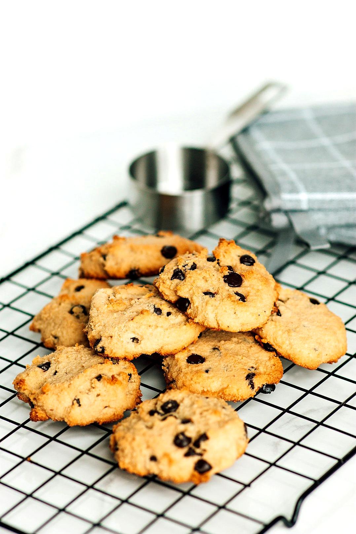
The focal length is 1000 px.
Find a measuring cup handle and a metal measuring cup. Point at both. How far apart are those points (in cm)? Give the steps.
Measuring cup handle: pixel (247, 113), depth ≈ 72.9 cm
Metal measuring cup: pixel (192, 174), depth ≈ 74.8 cm
Offset in the image plane ≈ 5.9 cm
Depth offset = 74.8 - 72.9 = 1.9 cm
Distance = sqrt(offset in the image plane^2 + depth offset^2) = sqrt(5.9^2 + 1.9^2) = 6.2 cm
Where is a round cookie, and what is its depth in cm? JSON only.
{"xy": [179, 438], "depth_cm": 49.1}
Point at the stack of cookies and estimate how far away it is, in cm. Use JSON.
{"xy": [190, 338], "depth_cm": 54.1}
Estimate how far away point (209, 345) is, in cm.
55.2
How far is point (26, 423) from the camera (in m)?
0.537
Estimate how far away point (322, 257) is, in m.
0.666
